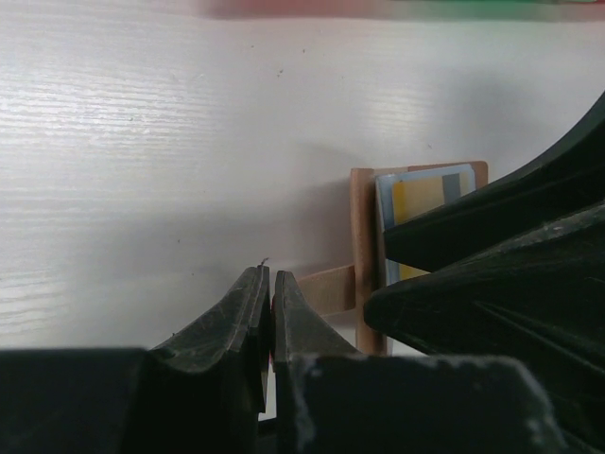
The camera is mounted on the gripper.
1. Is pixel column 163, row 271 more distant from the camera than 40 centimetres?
no
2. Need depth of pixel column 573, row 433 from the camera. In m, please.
0.120 metres
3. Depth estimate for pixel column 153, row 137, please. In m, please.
0.196 metres
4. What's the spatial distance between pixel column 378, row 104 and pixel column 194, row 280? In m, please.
0.143 metres
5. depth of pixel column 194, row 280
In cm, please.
21.1 centimetres
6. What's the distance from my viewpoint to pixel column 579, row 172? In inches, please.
6.5 inches
